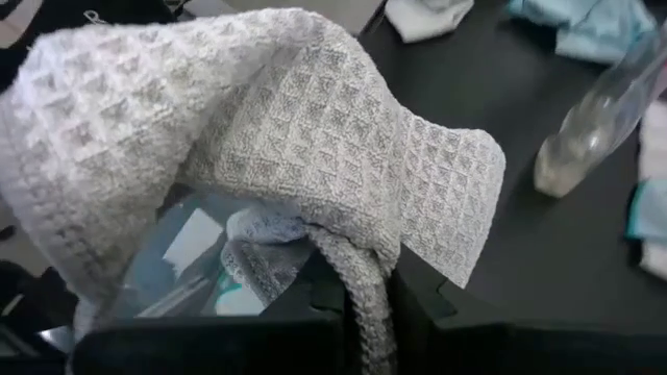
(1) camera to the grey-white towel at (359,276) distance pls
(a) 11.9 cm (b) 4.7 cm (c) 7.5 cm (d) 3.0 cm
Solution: c
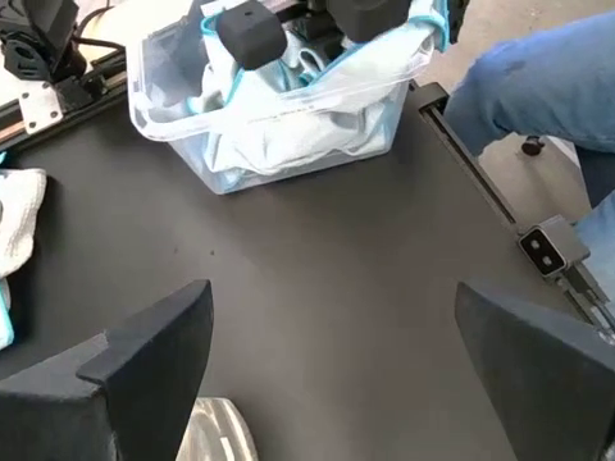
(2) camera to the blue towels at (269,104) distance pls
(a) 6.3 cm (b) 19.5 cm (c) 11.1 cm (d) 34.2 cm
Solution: d
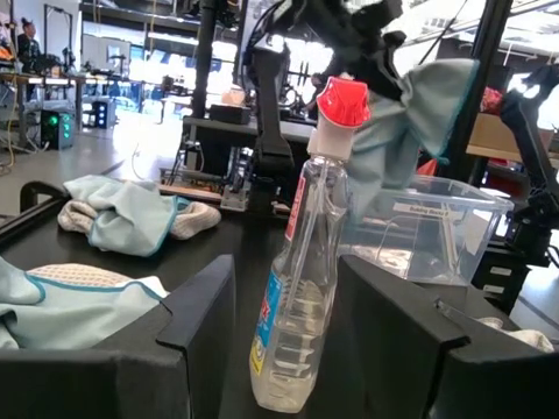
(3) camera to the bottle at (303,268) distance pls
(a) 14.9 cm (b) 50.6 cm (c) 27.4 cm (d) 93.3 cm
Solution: c
